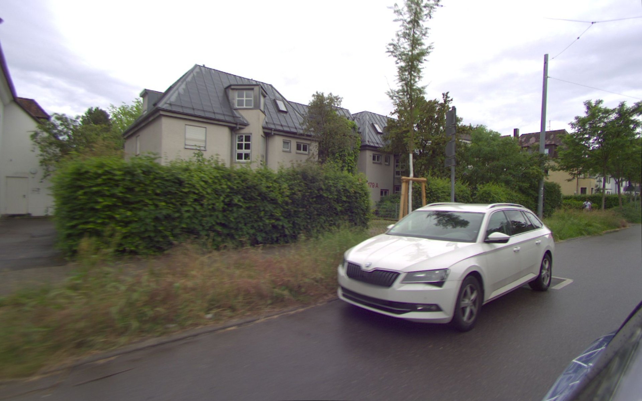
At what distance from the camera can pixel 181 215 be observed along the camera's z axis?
301 inches

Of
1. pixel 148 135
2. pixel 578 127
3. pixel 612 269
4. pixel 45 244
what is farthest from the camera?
pixel 578 127

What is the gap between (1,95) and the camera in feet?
56.1

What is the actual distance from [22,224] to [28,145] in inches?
321

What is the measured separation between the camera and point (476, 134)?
77.2ft

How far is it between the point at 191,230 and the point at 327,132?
14482 mm

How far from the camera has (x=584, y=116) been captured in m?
22.3

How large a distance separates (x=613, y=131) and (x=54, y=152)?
110 ft

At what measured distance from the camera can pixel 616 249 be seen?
416 inches

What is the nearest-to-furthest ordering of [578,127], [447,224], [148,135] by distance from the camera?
1. [447,224]
2. [148,135]
3. [578,127]

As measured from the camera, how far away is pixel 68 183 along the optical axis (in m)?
6.96

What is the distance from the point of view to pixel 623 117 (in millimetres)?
21197

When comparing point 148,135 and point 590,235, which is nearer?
point 590,235

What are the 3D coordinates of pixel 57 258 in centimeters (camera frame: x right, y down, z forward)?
(-537, 123, 688)

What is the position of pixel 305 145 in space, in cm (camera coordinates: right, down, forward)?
(-84, -371, 2486)

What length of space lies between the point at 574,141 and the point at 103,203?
27.7 meters

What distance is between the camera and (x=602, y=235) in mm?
14928

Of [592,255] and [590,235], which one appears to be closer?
[592,255]

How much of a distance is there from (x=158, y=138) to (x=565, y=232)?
1978cm

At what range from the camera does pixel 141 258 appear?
23.4 ft

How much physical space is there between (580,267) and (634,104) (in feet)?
65.9

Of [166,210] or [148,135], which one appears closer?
[166,210]

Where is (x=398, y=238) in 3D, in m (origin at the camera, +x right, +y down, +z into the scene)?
(1.19, 0.58, 4.82)
